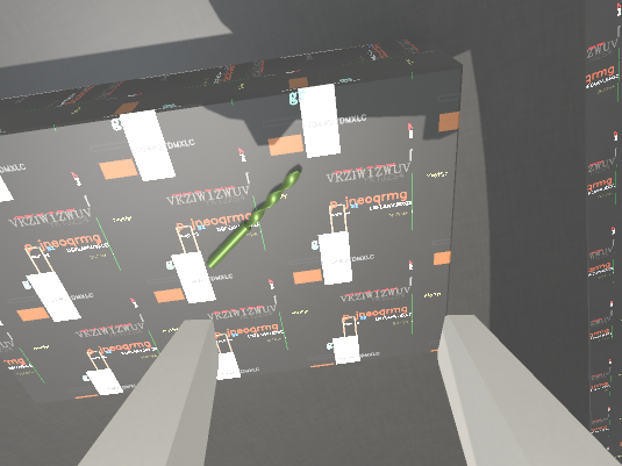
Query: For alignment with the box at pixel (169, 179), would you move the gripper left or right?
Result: Left
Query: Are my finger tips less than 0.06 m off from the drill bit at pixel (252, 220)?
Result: No
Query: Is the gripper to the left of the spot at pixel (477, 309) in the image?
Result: Yes
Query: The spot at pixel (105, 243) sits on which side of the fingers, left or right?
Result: Left
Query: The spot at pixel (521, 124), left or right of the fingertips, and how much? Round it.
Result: 10 cm to the right
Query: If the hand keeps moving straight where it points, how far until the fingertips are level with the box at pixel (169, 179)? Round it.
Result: 8 cm
